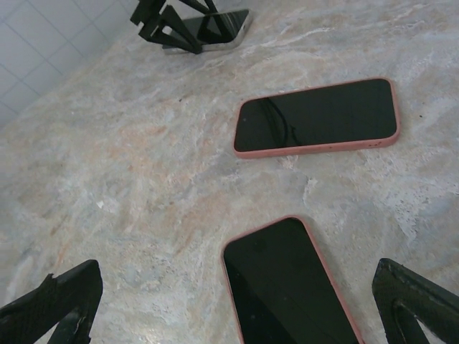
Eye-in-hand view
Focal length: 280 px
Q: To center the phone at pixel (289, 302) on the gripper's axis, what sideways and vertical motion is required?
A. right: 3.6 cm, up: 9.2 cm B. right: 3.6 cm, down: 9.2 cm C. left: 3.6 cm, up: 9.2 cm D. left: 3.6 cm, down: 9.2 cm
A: B. right: 3.6 cm, down: 9.2 cm
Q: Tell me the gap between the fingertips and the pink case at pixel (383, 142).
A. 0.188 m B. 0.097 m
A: A. 0.188 m
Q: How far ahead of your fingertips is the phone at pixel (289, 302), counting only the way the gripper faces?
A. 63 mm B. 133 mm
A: A. 63 mm
